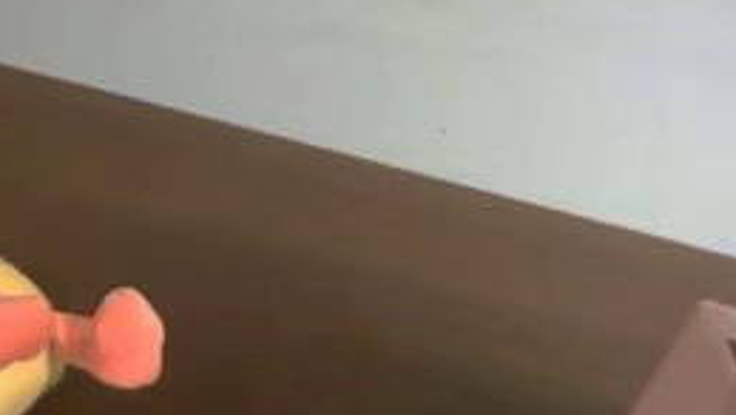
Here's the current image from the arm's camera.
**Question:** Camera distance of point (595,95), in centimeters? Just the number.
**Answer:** 62.7

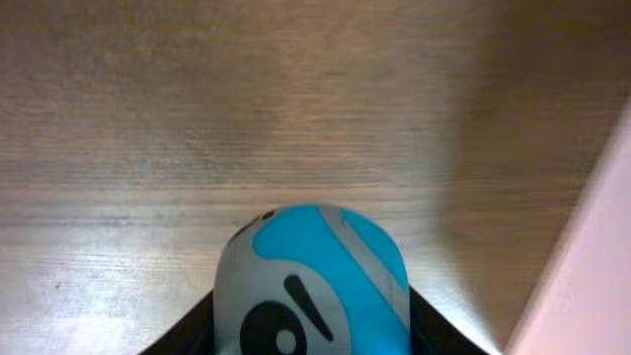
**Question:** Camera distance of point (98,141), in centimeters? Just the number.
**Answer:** 14.5

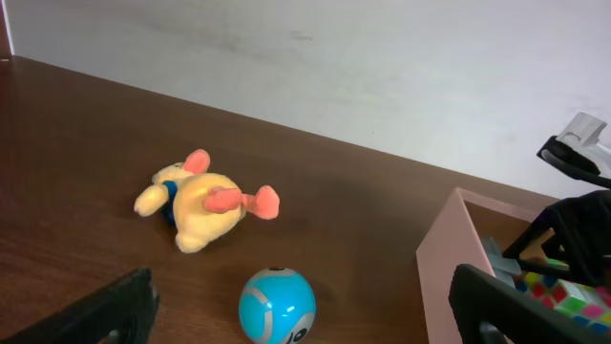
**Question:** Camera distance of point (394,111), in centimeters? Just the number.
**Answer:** 59.2

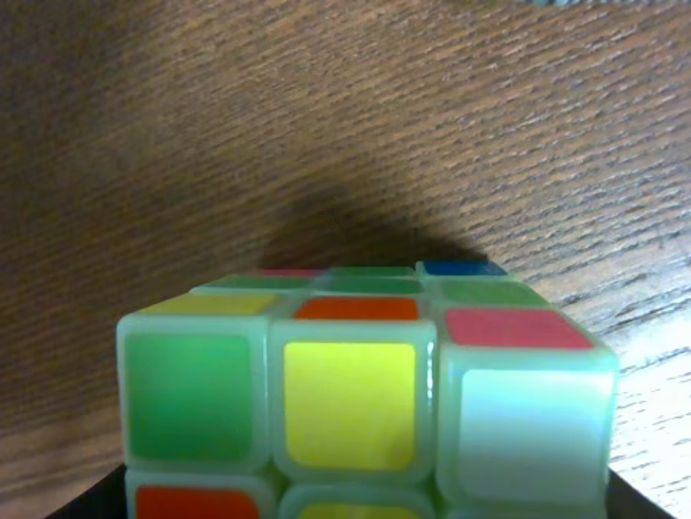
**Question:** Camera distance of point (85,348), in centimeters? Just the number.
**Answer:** 11.9

